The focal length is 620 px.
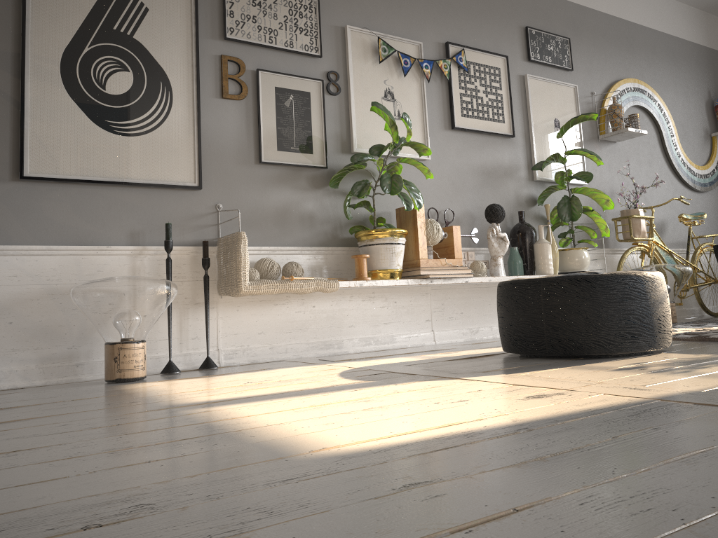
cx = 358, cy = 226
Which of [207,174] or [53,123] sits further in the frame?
[207,174]

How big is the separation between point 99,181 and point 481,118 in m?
2.55

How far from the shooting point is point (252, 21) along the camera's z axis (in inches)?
135

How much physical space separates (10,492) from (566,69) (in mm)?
4743

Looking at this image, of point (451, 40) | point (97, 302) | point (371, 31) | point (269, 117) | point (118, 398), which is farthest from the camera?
point (451, 40)

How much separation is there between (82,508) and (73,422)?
837 mm

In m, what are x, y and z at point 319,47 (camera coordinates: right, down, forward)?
(-0.23, -1.05, 3.64)

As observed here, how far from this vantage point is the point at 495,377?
2055 millimetres

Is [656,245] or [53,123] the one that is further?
[656,245]

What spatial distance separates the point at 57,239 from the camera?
2767 millimetres

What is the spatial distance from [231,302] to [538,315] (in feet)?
4.97

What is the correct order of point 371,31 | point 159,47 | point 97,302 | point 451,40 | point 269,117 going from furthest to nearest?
point 451,40 → point 371,31 → point 269,117 → point 159,47 → point 97,302

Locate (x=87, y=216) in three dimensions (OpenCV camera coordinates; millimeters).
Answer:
(-1246, -48, 2846)

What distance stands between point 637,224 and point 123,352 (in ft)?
12.5

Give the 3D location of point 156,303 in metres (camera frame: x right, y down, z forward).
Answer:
(-0.83, 0.32, 2.55)

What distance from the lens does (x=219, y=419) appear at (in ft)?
5.06

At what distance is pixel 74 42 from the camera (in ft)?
9.50

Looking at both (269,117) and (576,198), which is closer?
(269,117)

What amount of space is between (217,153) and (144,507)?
252cm

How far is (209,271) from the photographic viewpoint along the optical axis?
10.2ft

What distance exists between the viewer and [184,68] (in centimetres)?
317

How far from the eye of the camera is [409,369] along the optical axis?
2.44m

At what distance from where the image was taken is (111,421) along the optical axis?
5.28 ft
